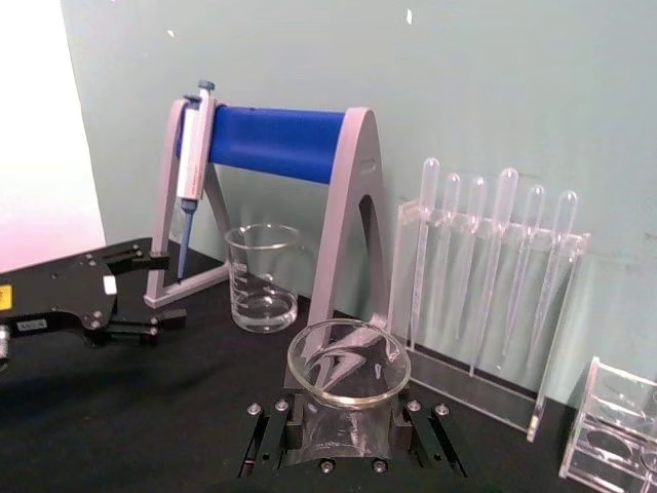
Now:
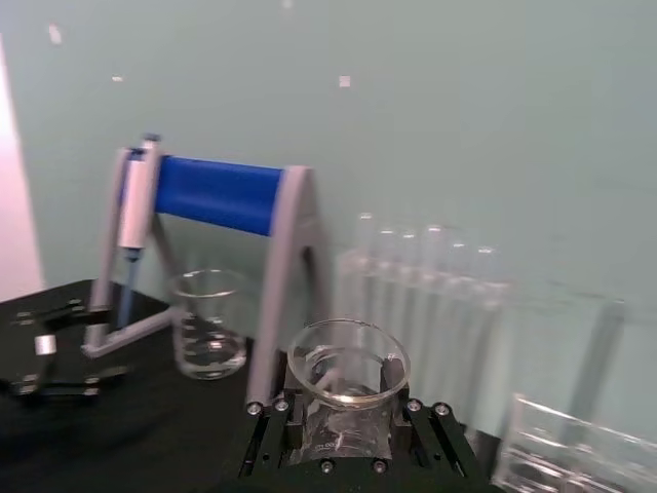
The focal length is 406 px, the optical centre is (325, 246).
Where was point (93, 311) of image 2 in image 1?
[153, 257]
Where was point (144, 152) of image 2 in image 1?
[200, 101]
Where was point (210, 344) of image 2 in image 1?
[263, 299]
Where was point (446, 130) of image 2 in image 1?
[526, 64]
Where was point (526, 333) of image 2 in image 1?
[608, 292]
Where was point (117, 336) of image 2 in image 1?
[175, 288]
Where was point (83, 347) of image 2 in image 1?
[144, 297]
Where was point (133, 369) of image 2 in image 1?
[191, 319]
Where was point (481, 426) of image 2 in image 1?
[549, 391]
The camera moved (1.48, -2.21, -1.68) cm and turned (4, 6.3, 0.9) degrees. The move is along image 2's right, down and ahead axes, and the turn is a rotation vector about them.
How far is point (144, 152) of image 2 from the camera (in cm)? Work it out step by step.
In image 1: (200, 101)
Lens distortion: small
Without the rotation = (200, 101) rotated by (-4, -6.3, -0.9) degrees = (151, 129)
Disparity in y = 129 - 152 = -23 px
Pixels from centre = 129 - 246 = -117 px
Depth = (focal length * move down - pixels from centre * move ahead) / disparity = (406 * (-2.21) - (-117) * (-1.68)) / (-23) = (-897.26 - 196.56) / (-23) = -1093.82 / (-23) = 47.6 cm
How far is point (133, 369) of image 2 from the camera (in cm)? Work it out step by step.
In image 1: (191, 319)
Lens distortion: small
Without the rotation = (191, 319) rotated by (-4, -6.3, -0.9) degrees = (138, 355)
Disparity in y = 355 - 369 = -14 px
Pixels from centre = 355 - 246 = 109 px
Depth = (focal length * move down - pixels from centre * move ahead) / disparity = (406 * (-2.21) - 109 * (-1.68)) / (-14) = (-897.26 - (-183.12)) / (-14) = -714.14 / (-14) = 51.0 cm
